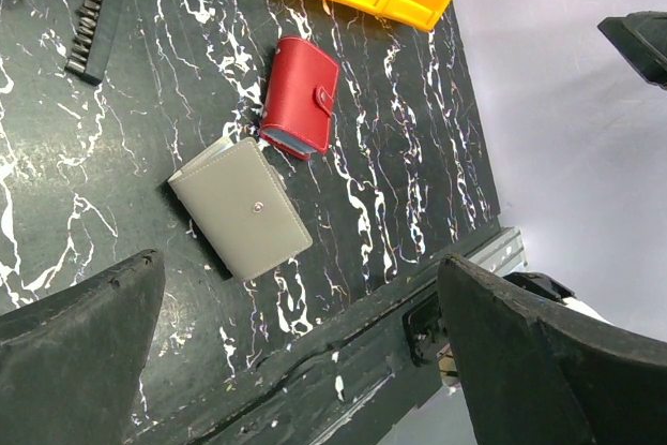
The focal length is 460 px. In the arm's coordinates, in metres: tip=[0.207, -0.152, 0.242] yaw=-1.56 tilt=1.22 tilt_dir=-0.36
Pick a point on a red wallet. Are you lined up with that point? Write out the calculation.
Red wallet: at (297, 114)
Going straight down, the gripper lands at: (60, 277)
Offset right in the picture ~ 0.183 m
Offset up in the picture ~ 0.158 m
Picture right, in the arm's axes = (cos(yaw), sin(yaw)) = (cos(-1.56), sin(-1.56)) = (0.011, -1.000)
Picture up, in the arm's axes = (-sin(yaw), cos(yaw)) = (1.000, 0.011)
Move = offset right * picture right + offset up * picture up = 0.183 * (0.011, -1.000) + 0.158 * (1.000, 0.011) = (0.160, -0.181) m
Goal = tip + move = (0.207, -0.152) + (0.160, -0.181) = (0.367, -0.333) m
Distance to move = sqrt(0.160**2 + (-0.181)**2) = 0.242 m
Lined up (within 0.02 m)? 0.242 >= 0.02, so no
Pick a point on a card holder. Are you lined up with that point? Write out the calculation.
Card holder: at (228, 184)
Going straight down, the gripper lands at: (60, 277)
Offset right in the picture ~ 0.104 m
Offset up in the picture ~ 0.075 m
Picture right, in the arm's axes = (cos(yaw), sin(yaw)) = (cos(-1.56), sin(-1.56)) = (0.011, -1.000)
Picture up, in the arm's axes = (-sin(yaw), cos(yaw)) = (1.000, 0.011)
Move = offset right * picture right + offset up * picture up = 0.104 * (0.011, -1.000) + 0.075 * (1.000, 0.011) = (0.076, -0.103) m
Goal = tip + move = (0.207, -0.152) + (0.076, -0.103) = (0.283, -0.255) m
Distance to move = sqrt(0.076**2 + (-0.103)**2) = 0.128 m
Lined up (within 0.02 m)? 0.128 >= 0.02, so no
